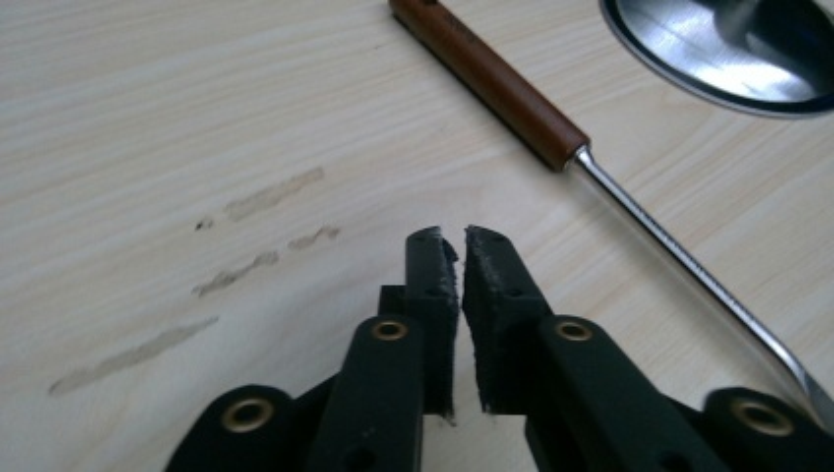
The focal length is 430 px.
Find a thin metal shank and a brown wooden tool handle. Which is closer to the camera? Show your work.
Thin metal shank: pixel (801, 378), depth ≈ 13.9 cm
Brown wooden tool handle: pixel (551, 134), depth ≈ 17.1 cm
Depths: 13.9 < 17.1
Answer: thin metal shank
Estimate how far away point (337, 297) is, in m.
0.14
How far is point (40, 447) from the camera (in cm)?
11.8
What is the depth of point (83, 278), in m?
0.14
